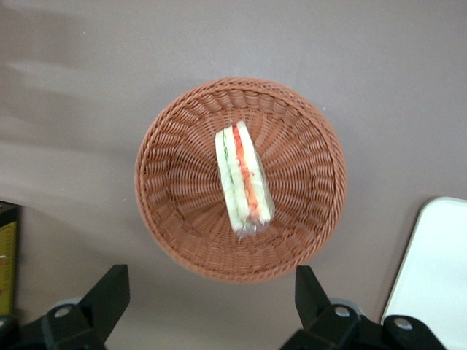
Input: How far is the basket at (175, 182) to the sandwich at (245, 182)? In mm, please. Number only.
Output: 143
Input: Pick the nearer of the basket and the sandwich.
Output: sandwich
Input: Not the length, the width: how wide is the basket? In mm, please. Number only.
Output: 289
